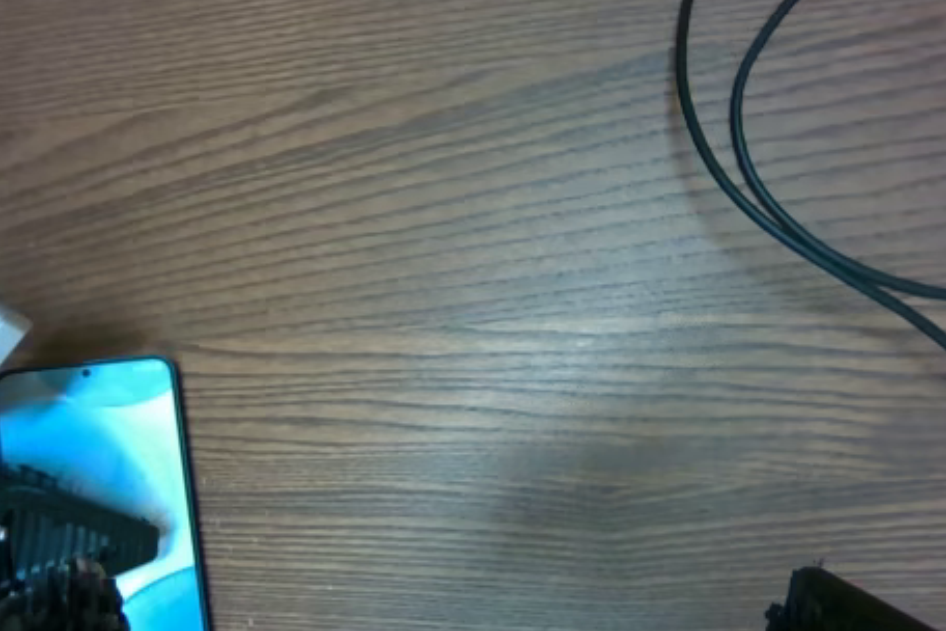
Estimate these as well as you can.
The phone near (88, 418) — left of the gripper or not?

Yes

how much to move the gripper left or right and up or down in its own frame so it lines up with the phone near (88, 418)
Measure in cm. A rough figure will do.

It's 17 cm to the left and 8 cm down.

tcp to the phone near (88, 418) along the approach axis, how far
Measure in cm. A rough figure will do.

19 cm from the fingertips.

